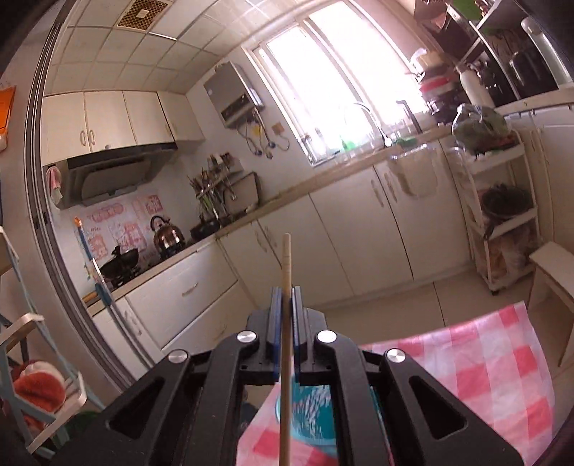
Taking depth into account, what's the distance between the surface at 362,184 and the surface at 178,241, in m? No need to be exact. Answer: Roughly 1.26 meters in a straight line.
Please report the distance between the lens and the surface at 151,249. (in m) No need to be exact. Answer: Its depth is about 1.55 meters.
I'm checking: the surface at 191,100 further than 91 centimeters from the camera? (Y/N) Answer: Y.
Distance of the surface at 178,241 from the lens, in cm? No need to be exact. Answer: 145 centimeters or so.
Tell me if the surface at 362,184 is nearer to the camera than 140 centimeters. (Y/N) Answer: Y.
